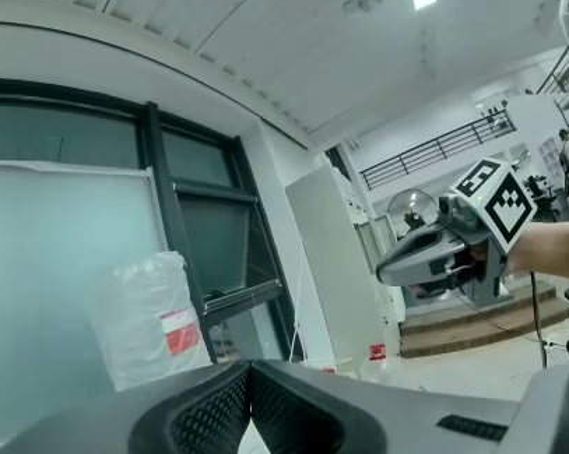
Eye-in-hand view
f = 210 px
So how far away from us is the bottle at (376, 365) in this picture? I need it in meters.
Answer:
About 1.17 m.
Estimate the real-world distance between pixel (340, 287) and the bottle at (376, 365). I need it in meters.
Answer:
About 0.60 m.
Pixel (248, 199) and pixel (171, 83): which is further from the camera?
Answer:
Pixel (248, 199).
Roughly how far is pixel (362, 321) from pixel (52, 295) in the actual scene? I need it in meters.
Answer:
About 1.83 m.
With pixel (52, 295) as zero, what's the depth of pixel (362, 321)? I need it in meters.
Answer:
About 0.93 m.
